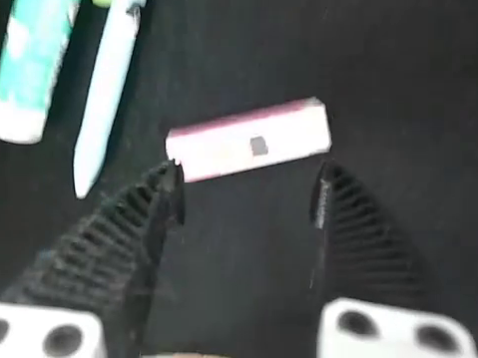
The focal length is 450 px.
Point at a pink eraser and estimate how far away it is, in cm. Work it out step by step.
Location: (247, 140)
Endpoints: (242, 115), (254, 169)
Size in pixels = sqrt((254 - 242)^2 + (169 - 115)^2) = 55 px
Actual size: about 2.0 cm
Depth = focal length * actual size / size in pixels = 450 * 2.0 / 55 = 16.4 cm
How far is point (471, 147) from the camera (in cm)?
17.5
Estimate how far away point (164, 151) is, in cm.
17.6
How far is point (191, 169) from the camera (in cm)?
15.9
